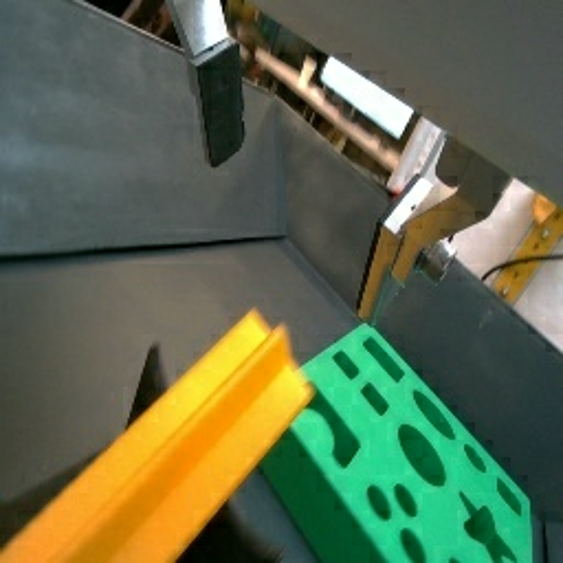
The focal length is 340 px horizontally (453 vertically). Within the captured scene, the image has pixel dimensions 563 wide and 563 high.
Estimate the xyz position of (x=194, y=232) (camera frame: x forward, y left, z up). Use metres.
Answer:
(0.469, 0.110, 0.051)

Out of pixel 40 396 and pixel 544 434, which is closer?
pixel 40 396

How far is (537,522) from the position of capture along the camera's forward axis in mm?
449

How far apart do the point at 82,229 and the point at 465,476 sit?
43.3 cm

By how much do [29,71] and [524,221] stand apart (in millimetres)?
660

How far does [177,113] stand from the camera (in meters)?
0.47

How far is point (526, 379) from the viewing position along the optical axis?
46.8cm

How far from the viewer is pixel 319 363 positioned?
1.137 feet

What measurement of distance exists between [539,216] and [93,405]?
1.967 feet

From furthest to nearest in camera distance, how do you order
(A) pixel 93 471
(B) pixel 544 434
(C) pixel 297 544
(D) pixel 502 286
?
1. (D) pixel 502 286
2. (B) pixel 544 434
3. (C) pixel 297 544
4. (A) pixel 93 471

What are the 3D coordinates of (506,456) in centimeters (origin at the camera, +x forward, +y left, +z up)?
(47.2, -32.2, -18.3)

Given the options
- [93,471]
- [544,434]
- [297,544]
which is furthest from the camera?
[544,434]

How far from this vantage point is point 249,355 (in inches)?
7.03

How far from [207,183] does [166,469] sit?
0.39m

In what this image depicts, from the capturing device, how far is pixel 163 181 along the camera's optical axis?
43.7 centimetres

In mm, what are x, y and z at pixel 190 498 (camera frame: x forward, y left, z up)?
(162, 40, -77)

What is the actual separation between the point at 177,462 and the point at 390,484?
198mm

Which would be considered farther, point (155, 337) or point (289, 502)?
point (155, 337)

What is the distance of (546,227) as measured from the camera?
499 millimetres

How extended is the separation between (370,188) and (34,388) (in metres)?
0.51

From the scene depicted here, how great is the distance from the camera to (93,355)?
11.25 inches

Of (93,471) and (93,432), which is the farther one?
(93,432)

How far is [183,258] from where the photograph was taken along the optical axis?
0.44 m
